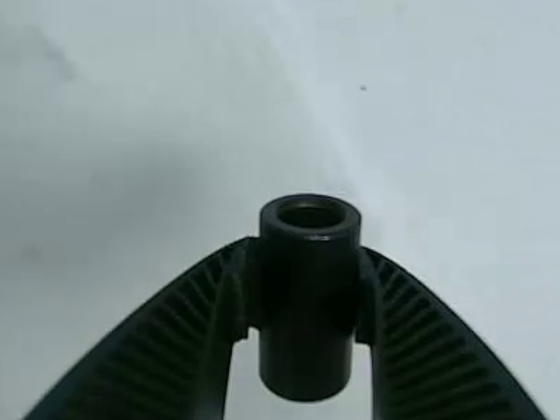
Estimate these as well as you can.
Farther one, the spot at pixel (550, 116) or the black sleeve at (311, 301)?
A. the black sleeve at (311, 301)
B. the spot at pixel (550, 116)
B

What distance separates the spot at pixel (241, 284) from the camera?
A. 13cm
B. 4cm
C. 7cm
A

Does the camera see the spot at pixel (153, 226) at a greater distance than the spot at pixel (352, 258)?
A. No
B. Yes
B

